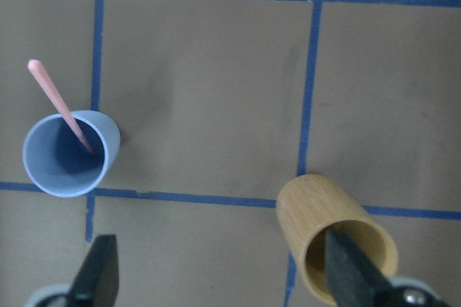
How far is the cup at (x=59, y=165) from my fingertips? Reply in plain English.
Answer:
The separation between the fingertips and the cup at (x=59, y=165) measures 293 millimeters.
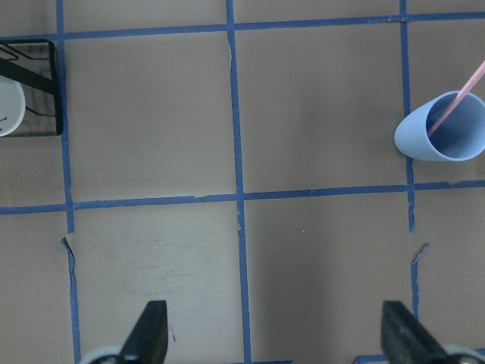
How far is the cup at (x=458, y=140) from my fingertips? Reply in plain English.
Answer:
The separation between the fingertips and the cup at (x=458, y=140) measures 392 millimeters.
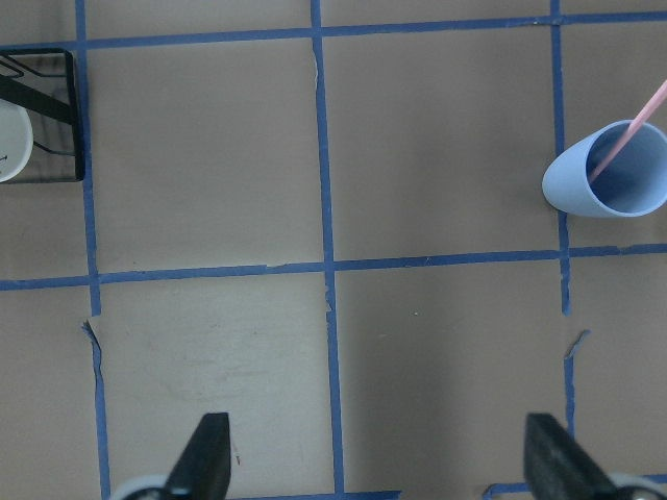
How far is the cup at (x=631, y=188) from my fingertips? Reply in plain English.
Answer:
The separation between the fingertips and the cup at (x=631, y=188) measures 393 millimeters.
